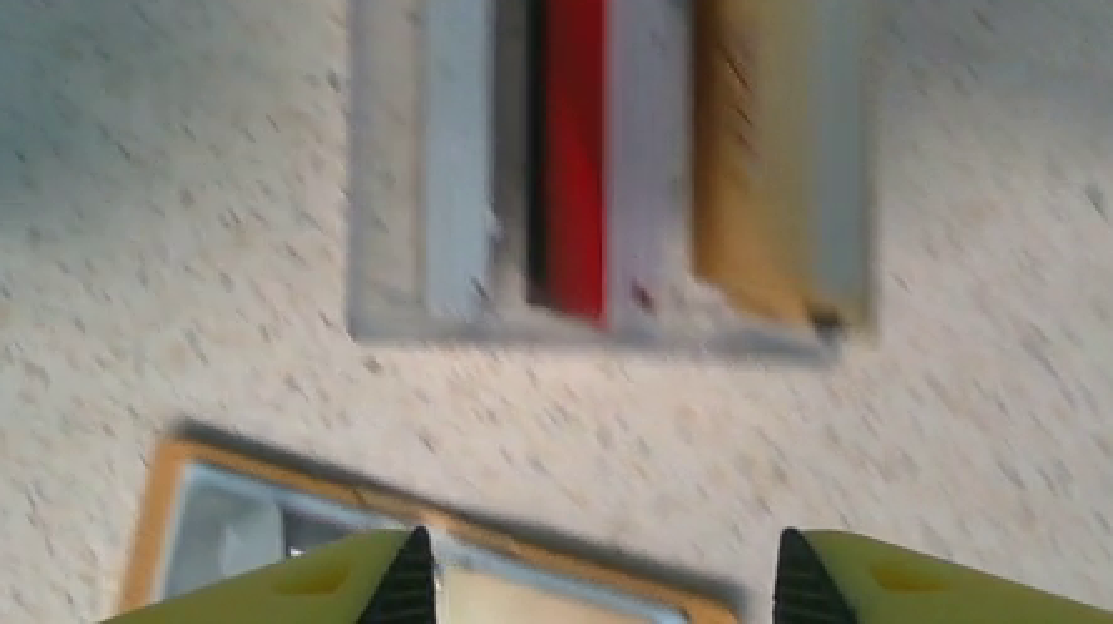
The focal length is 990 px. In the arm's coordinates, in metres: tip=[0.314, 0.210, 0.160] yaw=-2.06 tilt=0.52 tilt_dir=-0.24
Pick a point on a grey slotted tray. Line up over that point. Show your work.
Grey slotted tray: at (387, 106)
Spot straight below the gripper: (686, 379)
Error right in the image ≈ -0.077 m
Error up in the image ≈ 0.070 m
Image right, in the arm's axes = (cos(yaw), sin(yaw)) = (cos(-2.06), sin(-2.06)) = (-0.470, -0.883)
Image up, in the arm's axes = (-sin(yaw), cos(yaw)) = (0.883, -0.470)
Move = error right × image right + error up × image up = -0.077 × (-0.470, -0.883) + 0.070 × (0.883, -0.470) = (0.098, 0.035) m
New position = tip + move = (0.314, 0.210) + (0.098, 0.035) = (0.412, 0.245) m
Length of the move = √(0.098² + 0.035²) = 0.104 m
Lined up to begin with (within 0.02 m)? 0.104 ≥ 0.02, so no
